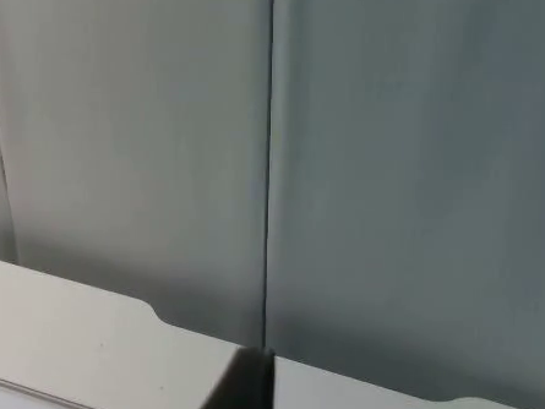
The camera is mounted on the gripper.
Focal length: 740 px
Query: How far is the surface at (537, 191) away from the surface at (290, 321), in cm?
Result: 35.7cm
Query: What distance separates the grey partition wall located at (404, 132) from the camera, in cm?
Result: 74.4cm
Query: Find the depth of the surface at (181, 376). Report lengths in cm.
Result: 84.5cm
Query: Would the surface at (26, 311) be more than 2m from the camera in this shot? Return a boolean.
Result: False
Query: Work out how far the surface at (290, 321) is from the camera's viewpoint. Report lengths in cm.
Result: 93.4cm
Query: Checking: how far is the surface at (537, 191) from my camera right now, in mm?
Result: 715mm
